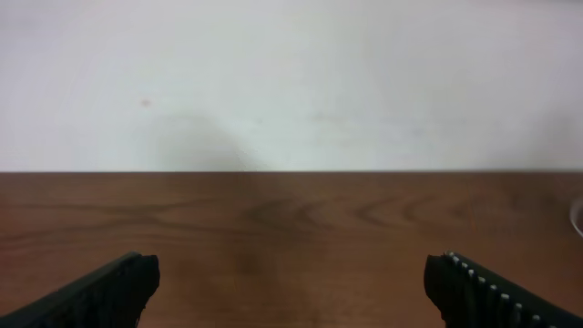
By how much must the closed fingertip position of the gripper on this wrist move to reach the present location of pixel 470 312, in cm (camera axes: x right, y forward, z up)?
(4.6, -2.0, -0.5)

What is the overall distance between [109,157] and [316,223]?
40.4cm

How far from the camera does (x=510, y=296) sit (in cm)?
6.7

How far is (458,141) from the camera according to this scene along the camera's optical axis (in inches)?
23.12

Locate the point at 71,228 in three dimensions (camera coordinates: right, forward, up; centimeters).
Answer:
(-37.4, 49.3, -10.8)

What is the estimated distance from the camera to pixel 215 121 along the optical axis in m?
0.505

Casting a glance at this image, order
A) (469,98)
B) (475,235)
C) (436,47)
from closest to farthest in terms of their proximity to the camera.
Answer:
(436,47), (469,98), (475,235)

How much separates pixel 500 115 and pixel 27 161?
0.879 metres

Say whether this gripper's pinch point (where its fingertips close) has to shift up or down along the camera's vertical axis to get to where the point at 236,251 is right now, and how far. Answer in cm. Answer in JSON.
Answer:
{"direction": "down", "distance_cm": 11.1}

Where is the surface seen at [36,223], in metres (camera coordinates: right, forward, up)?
(-0.434, 0.494, -0.100)

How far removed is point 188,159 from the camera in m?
0.569

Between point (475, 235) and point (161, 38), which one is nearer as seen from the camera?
point (161, 38)

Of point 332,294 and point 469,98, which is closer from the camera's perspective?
point 332,294

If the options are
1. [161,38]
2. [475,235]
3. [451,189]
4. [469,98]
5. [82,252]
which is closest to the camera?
[161,38]

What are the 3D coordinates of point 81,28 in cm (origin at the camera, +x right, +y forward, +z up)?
(-27.4, 37.7, 17.5)

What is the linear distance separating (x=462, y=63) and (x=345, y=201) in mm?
306

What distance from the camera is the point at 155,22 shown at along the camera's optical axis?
1.241 feet

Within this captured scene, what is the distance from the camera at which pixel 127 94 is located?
0.454 metres

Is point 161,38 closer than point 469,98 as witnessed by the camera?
Yes

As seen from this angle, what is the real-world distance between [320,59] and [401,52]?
120mm

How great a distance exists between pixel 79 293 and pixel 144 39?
0.415 m

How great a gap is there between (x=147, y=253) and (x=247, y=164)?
23.5 cm

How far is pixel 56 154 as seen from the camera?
1.750 ft

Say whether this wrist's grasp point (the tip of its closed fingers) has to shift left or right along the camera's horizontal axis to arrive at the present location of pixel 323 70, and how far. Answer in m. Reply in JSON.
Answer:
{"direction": "right", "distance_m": 0.046}

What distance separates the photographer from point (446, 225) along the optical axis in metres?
0.562

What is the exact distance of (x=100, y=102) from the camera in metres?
0.461

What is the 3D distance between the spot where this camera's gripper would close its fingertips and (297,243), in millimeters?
429
